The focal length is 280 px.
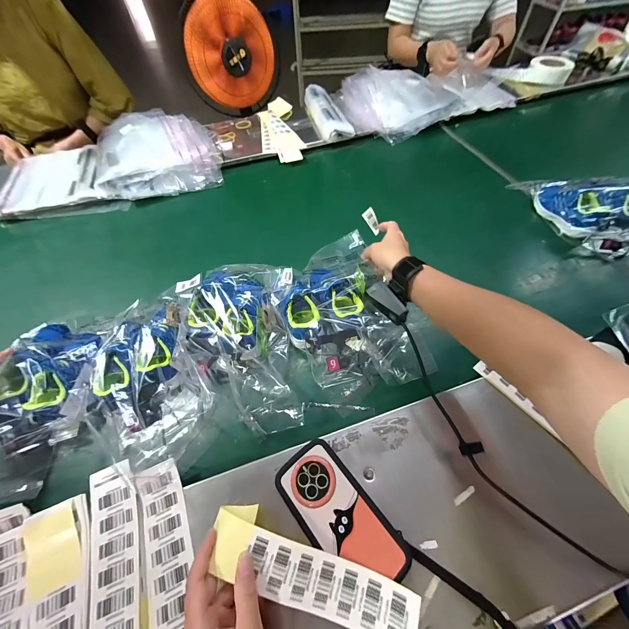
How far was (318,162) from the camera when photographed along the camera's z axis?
0.83 metres

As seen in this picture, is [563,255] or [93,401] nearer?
[93,401]

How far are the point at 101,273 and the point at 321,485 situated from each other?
634 mm

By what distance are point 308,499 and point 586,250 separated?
0.73m

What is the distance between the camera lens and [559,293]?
0.54 m

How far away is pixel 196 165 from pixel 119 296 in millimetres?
420

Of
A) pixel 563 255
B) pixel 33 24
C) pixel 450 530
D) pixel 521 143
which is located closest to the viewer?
pixel 450 530

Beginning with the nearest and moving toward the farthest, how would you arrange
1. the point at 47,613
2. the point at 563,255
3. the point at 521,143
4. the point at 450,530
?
the point at 47,613 < the point at 450,530 < the point at 563,255 < the point at 521,143

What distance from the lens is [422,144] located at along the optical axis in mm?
870

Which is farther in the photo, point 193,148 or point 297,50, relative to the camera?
point 297,50

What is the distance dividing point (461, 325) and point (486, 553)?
38.7 centimetres

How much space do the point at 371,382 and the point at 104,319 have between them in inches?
18.72

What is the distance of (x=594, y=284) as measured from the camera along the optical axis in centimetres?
56.4

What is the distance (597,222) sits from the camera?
574 millimetres

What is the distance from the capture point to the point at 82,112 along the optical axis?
89.3 centimetres

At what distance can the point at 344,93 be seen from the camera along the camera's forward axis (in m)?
0.95

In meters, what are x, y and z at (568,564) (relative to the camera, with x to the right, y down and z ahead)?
(0.348, 0.342, 0.384)

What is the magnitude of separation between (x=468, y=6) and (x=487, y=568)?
161.9 cm

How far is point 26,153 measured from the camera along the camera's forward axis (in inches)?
34.68

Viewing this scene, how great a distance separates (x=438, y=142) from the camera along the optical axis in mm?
866

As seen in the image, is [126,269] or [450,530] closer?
[450,530]

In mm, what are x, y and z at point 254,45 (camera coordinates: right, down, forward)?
(-200, -887, 925)

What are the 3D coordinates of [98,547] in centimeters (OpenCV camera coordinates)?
(-25.5, 27.5, 33.0)
